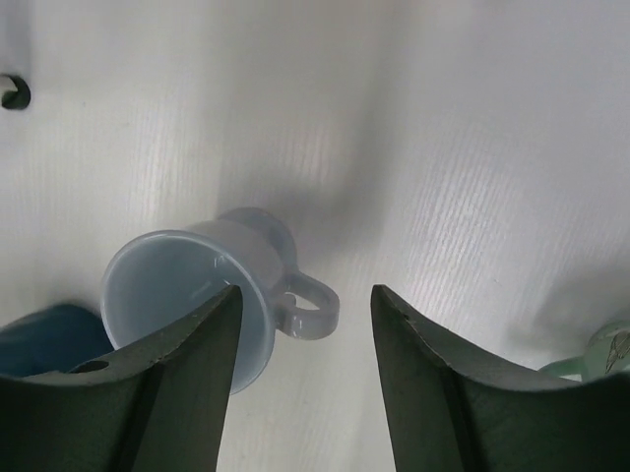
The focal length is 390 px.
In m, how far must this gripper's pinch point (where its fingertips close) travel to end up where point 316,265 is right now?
0.111

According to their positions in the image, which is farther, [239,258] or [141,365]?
[239,258]

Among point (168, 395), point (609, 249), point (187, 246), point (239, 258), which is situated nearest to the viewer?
point (168, 395)

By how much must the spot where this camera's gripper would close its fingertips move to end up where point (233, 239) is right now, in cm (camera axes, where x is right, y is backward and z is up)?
(-3.4, -3.1, 2.0)

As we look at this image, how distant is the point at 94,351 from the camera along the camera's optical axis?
282 mm

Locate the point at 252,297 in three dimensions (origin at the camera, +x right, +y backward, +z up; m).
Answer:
(-0.028, -0.175, -0.026)

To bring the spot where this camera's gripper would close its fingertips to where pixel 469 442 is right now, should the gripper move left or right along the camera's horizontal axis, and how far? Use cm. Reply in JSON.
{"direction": "right", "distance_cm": 2.8}

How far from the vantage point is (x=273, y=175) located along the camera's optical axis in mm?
248

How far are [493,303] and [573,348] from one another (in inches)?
2.31

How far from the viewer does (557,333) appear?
0.796 ft

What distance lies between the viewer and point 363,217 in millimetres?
245

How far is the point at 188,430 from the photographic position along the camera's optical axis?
3.37 inches

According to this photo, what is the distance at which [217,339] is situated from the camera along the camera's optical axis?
0.360 ft

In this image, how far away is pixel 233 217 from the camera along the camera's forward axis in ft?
0.853

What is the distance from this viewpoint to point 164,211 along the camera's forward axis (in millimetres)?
269

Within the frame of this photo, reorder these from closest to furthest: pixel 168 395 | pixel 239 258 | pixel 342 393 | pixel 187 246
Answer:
pixel 168 395 < pixel 239 258 < pixel 187 246 < pixel 342 393

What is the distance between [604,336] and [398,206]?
140mm

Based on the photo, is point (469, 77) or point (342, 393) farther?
point (342, 393)

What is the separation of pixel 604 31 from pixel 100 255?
345 mm

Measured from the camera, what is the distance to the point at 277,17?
0.222 m

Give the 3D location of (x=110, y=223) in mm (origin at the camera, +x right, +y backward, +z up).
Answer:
(-149, -280, 11)

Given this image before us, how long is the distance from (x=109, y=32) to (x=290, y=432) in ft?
1.017

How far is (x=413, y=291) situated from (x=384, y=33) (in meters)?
0.156

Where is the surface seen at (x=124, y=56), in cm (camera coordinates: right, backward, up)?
(-12.2, -24.4, 11.7)

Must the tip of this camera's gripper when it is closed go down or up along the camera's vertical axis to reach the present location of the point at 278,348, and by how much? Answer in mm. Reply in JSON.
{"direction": "down", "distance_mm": 60}

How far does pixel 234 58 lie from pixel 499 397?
0.774ft

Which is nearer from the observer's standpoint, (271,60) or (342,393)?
(271,60)
